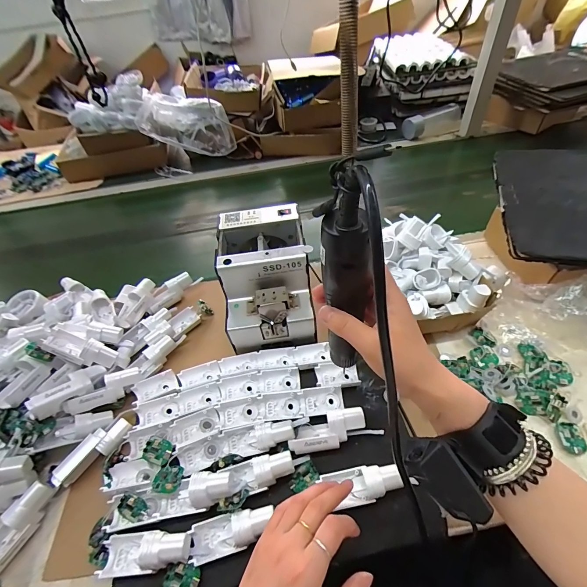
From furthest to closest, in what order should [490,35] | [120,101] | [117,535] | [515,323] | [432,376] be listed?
[120,101]
[490,35]
[515,323]
[117,535]
[432,376]

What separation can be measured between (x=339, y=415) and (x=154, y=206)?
2.829 feet

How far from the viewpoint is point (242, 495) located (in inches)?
13.39

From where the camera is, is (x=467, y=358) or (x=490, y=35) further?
(x=490, y=35)

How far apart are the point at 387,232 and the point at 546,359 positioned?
0.940ft

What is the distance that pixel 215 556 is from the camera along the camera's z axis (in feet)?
1.052

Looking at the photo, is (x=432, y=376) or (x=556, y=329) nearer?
(x=432, y=376)

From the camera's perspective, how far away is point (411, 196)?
1.051 m

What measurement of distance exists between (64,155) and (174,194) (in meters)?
0.306

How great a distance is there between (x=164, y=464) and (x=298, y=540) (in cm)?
20.1

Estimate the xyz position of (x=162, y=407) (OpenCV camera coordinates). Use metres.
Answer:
(-0.178, 0.154, 0.431)

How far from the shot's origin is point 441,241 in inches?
19.59

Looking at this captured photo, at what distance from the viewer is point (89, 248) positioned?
884 millimetres

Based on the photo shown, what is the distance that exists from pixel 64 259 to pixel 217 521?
0.796 metres

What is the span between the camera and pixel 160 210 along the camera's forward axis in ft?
3.202

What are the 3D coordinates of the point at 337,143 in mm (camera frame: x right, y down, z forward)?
(127, -433, 919)

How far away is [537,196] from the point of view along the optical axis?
0.489 metres

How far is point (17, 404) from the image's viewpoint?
0.406m

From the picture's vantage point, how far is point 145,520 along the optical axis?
342 mm

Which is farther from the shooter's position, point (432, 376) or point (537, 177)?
point (537, 177)

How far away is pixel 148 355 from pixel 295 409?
235 mm

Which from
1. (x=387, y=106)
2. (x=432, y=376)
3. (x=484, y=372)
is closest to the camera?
(x=432, y=376)

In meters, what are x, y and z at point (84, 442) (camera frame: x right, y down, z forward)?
(-0.264, 0.189, 0.403)
